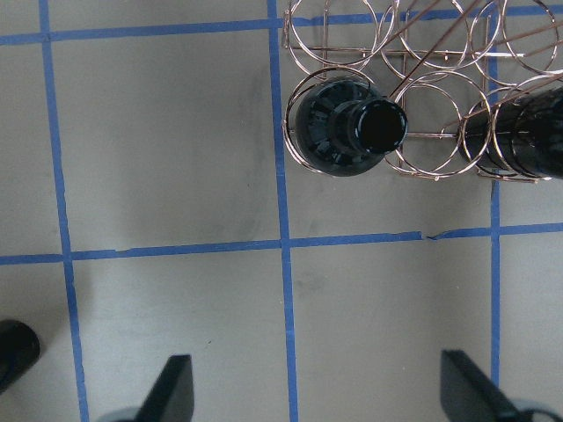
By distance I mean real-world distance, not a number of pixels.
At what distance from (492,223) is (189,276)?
0.346m

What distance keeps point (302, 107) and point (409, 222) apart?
9.09 inches

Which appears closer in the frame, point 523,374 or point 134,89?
point 134,89

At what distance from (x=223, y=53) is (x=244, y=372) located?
0.358 meters

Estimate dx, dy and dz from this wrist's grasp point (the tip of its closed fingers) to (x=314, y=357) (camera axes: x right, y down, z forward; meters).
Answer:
(0.022, 0.112, 0.311)

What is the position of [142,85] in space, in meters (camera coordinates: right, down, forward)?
(-0.154, -0.132, 0.436)

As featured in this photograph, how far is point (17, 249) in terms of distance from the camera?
0.452 m

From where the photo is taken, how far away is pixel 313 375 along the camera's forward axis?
18.61 inches

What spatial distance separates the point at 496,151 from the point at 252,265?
0.881 ft

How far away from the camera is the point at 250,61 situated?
43.5cm

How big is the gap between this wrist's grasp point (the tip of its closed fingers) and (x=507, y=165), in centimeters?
27.0

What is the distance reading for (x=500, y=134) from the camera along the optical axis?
0.338 meters

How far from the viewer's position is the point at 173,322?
46.3 centimetres

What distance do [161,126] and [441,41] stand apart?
0.312m

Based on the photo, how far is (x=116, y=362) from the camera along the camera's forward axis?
0.468 meters

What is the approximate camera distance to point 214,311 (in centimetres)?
46.3

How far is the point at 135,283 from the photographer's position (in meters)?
0.458

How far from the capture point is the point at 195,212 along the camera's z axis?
45.1 cm

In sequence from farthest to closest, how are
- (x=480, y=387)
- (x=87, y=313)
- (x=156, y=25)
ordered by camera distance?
(x=87, y=313) → (x=156, y=25) → (x=480, y=387)

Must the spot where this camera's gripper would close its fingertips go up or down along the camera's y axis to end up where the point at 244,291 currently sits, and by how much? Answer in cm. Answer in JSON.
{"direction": "down", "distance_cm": 3.4}

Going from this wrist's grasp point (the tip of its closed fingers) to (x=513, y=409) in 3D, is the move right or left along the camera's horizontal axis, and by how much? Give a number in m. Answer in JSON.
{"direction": "right", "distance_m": 0.051}

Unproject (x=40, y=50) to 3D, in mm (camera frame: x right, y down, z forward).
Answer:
(-261, -168, 430)

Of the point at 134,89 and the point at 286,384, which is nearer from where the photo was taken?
the point at 134,89

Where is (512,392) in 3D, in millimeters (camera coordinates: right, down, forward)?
(268, 219, 479)

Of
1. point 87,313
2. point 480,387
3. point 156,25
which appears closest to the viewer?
point 480,387

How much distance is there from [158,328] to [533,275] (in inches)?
17.05
